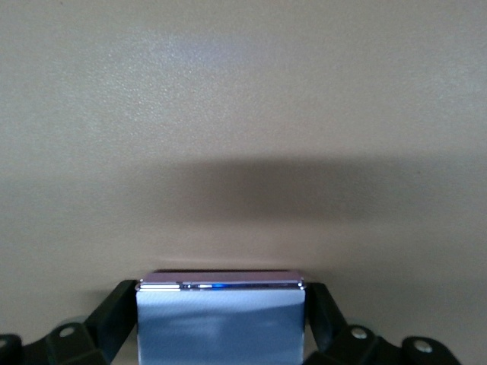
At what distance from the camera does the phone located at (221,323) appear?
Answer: 125 millimeters
